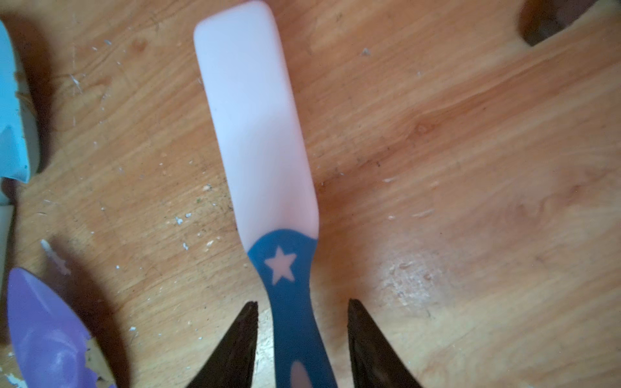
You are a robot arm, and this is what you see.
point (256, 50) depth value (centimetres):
8.7
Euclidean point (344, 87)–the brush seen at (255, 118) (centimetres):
5.0
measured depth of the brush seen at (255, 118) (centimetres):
8.8
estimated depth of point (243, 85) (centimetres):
8.8
